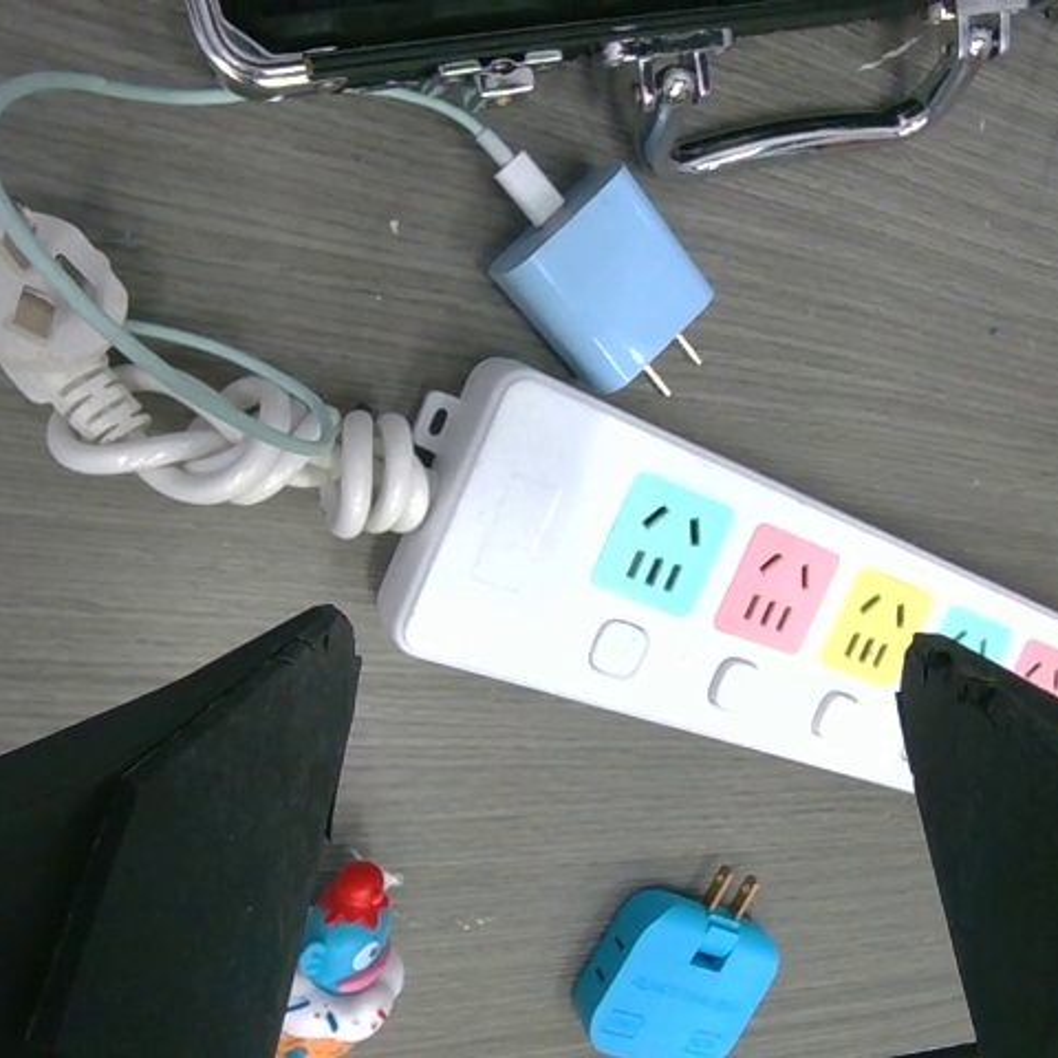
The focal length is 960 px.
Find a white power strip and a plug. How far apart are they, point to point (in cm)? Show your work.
White power strip: pixel (627, 578), depth ≈ 26.0 cm
Plug: pixel (679, 970), depth ≈ 32.5 cm
Difference in the image plane ≈ 13.9 cm
Depth difference = 32.5 - 26.0 = 6.5 cm
Total distance = sqrt(difference in the image plane^2 + depth difference^2) = sqrt(13.9^2 + 6.5^2) = 15.3 cm
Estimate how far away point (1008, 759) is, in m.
0.106
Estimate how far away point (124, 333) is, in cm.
19.2
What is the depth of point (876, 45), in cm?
28.3
